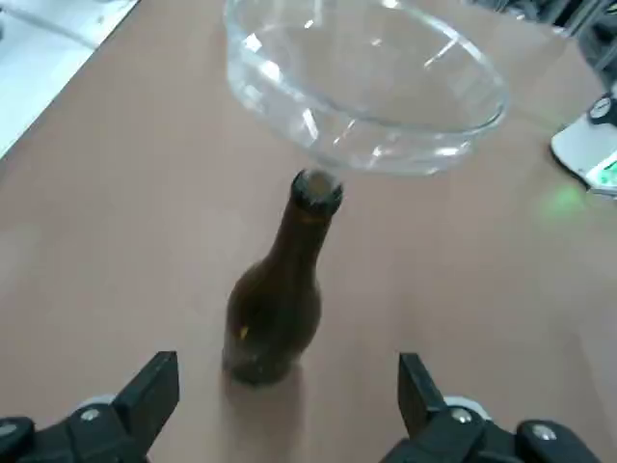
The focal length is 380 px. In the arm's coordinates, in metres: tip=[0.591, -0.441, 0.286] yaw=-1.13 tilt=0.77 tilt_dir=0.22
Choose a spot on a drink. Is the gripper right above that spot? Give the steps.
Drink: at (275, 299)
Going straight down, the gripper lands at: (248, 443)
Gap right in the picture ≈ 0.002 m
Gap up in the picture ≈ 0.079 m
Picture right, in the arm's axes = (cos(yaw), sin(yaw)) = (cos(-1.13), sin(-1.13)) = (0.427, -0.904)
Picture up, in the arm's axes = (-sin(yaw), cos(yaw)) = (0.904, 0.427)
Move = gap right × picture right + gap up × picture up = 0.002 × (0.427, -0.904) + 0.079 × (0.904, 0.427) = (0.072, 0.032) m
New position = tip + move = (0.591, -0.441) + (0.072, 0.032) = (0.663, -0.409) m
Distance to move = √(0.072² + 0.032²) = 0.079 m
Lined up (within 0.02 m)? 0.079 ≥ 0.02, so no
